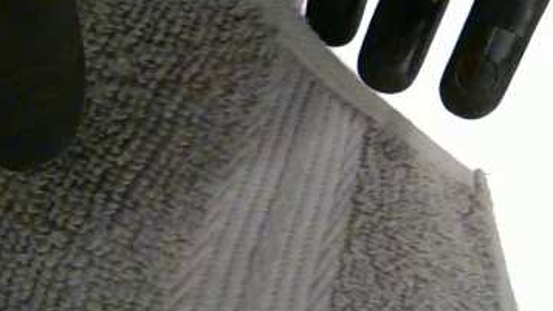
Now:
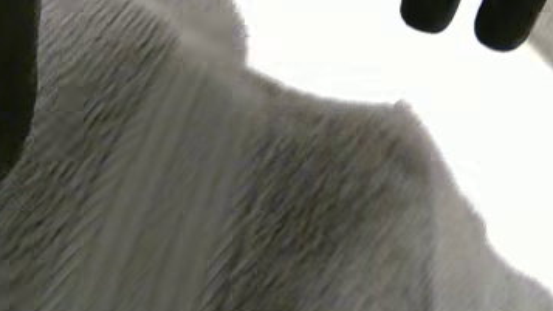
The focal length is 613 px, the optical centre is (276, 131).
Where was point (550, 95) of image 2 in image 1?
out of view
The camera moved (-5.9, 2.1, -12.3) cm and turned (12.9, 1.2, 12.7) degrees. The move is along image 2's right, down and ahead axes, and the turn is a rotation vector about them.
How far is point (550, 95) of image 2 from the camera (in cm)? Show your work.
In image 1: out of view, so can't triangulate
Depth by eye ~ 57.8 cm
